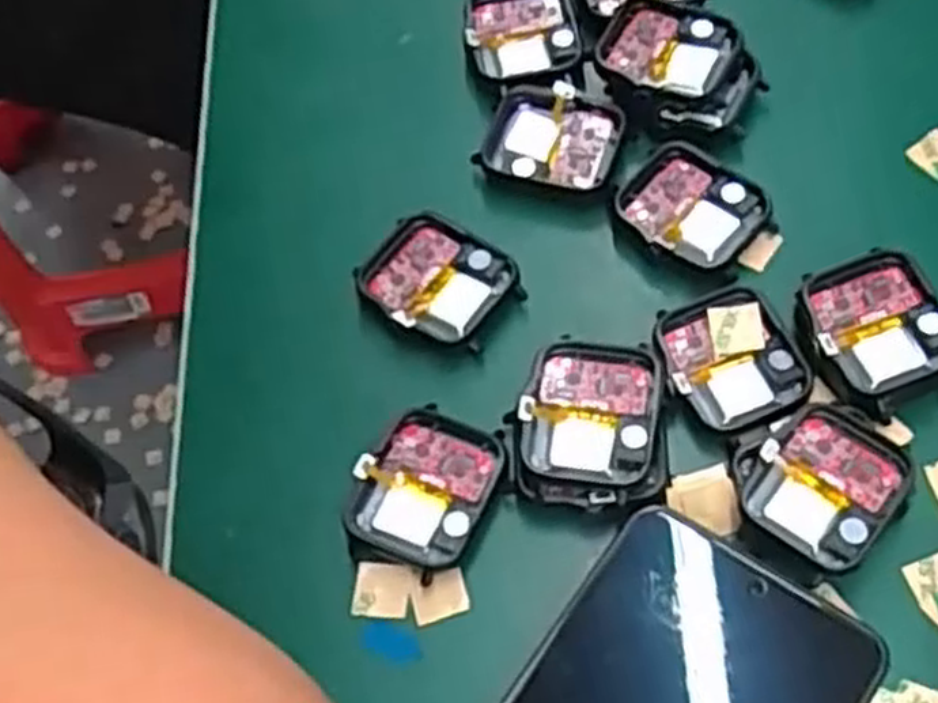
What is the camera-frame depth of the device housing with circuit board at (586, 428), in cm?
30.8
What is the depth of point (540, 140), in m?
0.352
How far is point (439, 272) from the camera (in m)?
0.333
